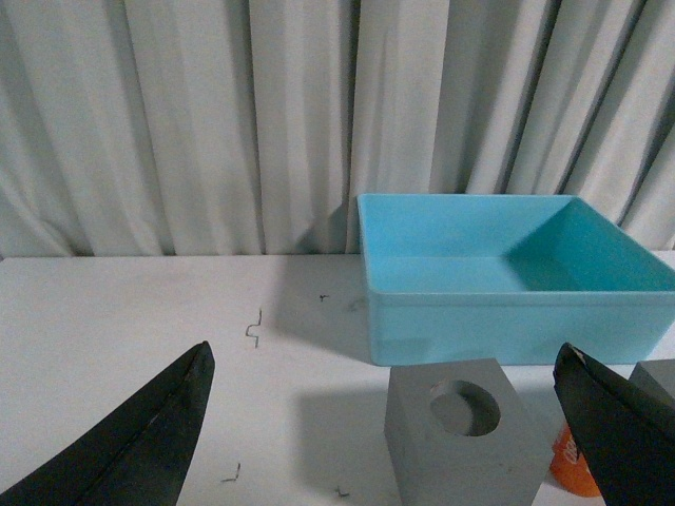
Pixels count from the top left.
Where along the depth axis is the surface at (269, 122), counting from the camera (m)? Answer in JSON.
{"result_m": 0.513}
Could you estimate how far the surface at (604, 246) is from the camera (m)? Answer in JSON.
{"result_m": 0.527}
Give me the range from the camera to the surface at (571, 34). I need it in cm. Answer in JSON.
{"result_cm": 48.2}
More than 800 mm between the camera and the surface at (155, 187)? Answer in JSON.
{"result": false}
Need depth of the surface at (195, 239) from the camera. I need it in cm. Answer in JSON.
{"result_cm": 61.9}
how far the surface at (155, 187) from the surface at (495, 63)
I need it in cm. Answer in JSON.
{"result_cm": 46.6}
